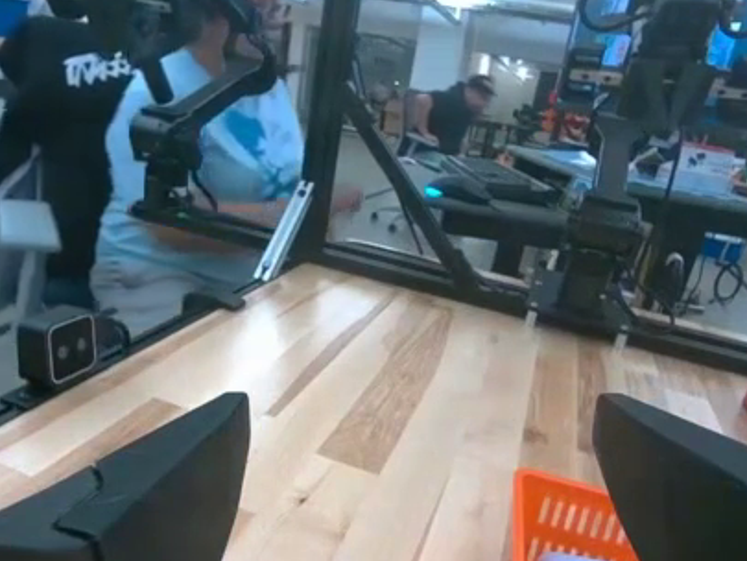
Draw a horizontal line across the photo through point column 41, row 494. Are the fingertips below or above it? Above.
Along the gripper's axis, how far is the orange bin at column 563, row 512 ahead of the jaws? About 16.6 centimeters.
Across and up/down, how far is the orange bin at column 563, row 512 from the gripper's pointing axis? Right 9.5 centimeters / down 15.7 centimeters.
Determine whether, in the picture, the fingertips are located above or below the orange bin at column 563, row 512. Above.
